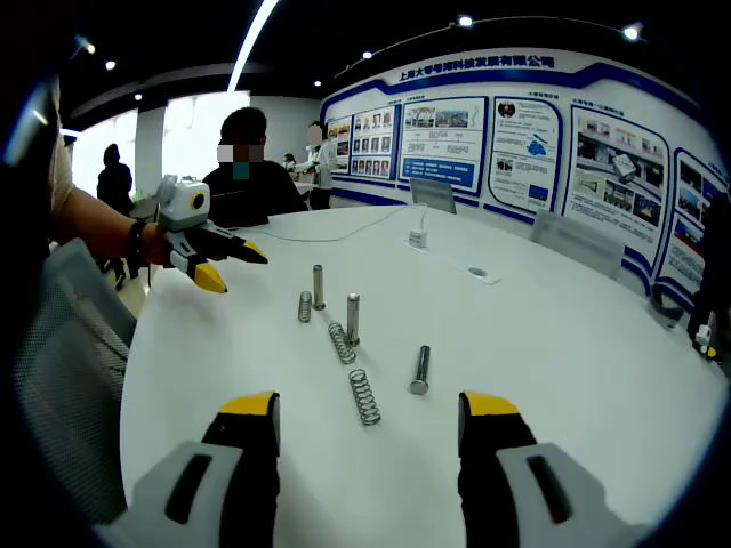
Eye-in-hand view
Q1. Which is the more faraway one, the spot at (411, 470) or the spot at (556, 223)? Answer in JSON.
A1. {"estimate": "spot at (556, 223)"}

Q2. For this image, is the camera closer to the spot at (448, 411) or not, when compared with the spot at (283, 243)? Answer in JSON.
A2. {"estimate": true}

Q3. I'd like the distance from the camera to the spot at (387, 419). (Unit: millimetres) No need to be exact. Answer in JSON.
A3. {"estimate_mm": 169}

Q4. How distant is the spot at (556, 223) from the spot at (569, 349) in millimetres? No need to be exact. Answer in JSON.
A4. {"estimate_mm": 750}

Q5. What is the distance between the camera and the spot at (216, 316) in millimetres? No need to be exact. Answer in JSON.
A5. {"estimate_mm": 264}

